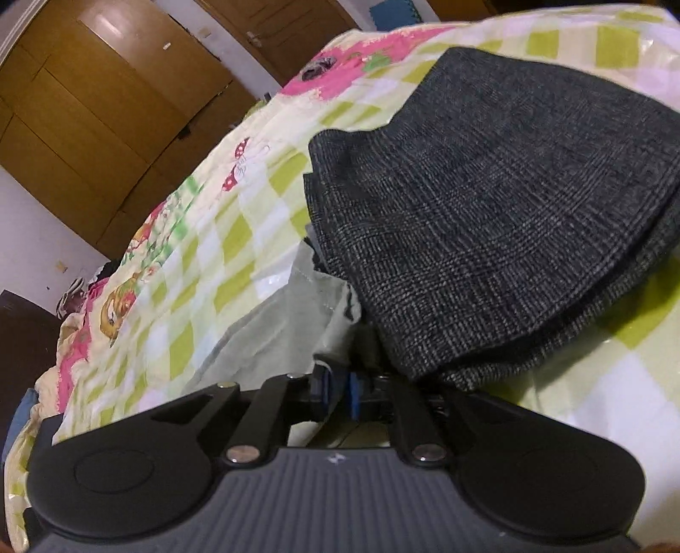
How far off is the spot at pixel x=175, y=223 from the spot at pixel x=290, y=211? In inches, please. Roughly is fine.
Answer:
about 28 in
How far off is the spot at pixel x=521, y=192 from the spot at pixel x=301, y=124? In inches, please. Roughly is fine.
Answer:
about 19 in
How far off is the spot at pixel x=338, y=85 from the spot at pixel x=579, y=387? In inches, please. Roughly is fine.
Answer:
about 25 in
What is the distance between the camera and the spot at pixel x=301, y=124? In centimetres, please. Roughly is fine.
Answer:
about 51 cm
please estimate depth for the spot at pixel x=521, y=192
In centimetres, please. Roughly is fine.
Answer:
about 12 cm
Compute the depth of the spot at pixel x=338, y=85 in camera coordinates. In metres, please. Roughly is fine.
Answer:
about 0.54 m
